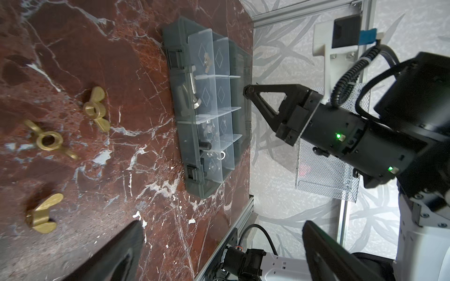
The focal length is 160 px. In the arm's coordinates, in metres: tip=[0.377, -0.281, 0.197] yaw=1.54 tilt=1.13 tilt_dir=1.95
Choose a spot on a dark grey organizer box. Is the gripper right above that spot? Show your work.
Dark grey organizer box: at (194, 191)
Where the gripper would land: (81, 180)
Gap right in the image ≈ 0.167 m
Gap up in the image ≈ -0.070 m
Image right, in the arm's axes = (cos(yaw), sin(yaw)) = (cos(1.54), sin(1.54)) = (0.031, 1.000)
Image up, in the arm's axes = (-sin(yaw), cos(yaw)) = (-1.000, 0.031)
Move = gap right × image right + gap up × image up = 0.167 × (0.031, 1.000) + (-0.070) × (-1.000, 0.031) = (0.075, 0.165) m
Goal = tip + move = (0.377, -0.281) + (0.075, 0.165) = (0.452, -0.116) m
Length of the move = √(0.075² + 0.165²) = 0.181 m
Lined up (within 0.02 m)? 0.181 ≥ 0.02, so no
